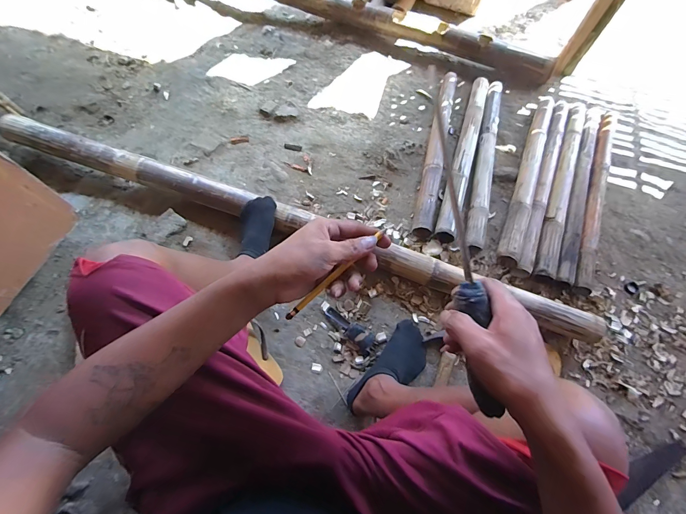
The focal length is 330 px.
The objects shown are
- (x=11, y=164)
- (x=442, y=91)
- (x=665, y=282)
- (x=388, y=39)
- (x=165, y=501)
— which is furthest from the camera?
(x=388, y=39)

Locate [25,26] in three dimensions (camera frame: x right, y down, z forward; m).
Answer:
(-1.205, -0.877, 1.255)

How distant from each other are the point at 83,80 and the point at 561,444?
156.0 cm

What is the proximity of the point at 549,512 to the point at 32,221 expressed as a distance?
1026 mm

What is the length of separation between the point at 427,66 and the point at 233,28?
773 millimetres

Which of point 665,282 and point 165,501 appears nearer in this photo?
point 165,501

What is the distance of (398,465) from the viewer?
39.0 centimetres

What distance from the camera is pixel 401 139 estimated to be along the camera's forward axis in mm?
1063

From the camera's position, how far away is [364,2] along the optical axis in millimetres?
1203

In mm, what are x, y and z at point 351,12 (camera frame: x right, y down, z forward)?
(31, -898, 1215)

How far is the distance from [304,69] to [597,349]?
48.67 inches

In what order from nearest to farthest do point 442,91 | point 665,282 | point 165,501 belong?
point 165,501 < point 665,282 < point 442,91

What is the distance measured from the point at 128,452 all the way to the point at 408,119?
1105mm

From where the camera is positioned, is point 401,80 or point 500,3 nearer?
point 401,80

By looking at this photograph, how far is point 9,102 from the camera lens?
104.3 cm

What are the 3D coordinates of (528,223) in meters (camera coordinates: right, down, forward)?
(0.491, -0.090, 0.875)

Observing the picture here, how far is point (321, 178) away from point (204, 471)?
786 mm

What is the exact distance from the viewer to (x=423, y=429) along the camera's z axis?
421 mm

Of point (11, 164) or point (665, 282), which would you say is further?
point (665, 282)

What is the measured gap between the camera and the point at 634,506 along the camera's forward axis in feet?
2.30

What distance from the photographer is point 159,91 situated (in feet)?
3.70

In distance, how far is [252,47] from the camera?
121.2cm

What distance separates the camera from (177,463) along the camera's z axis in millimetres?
385
